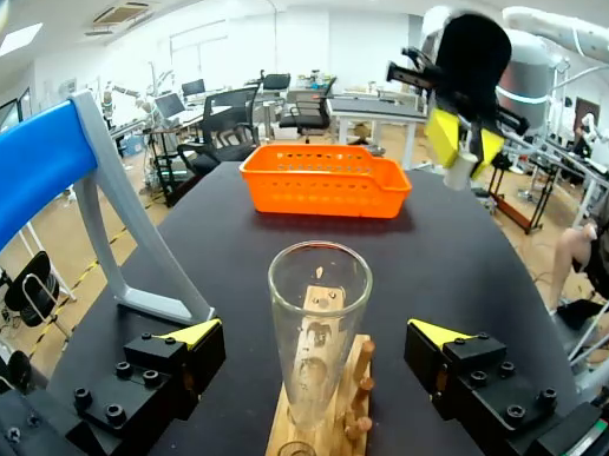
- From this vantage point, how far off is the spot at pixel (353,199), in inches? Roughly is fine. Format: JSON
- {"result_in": 16}
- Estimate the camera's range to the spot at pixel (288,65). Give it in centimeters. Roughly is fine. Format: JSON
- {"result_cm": 424}
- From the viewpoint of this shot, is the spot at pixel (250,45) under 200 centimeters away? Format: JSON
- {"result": false}
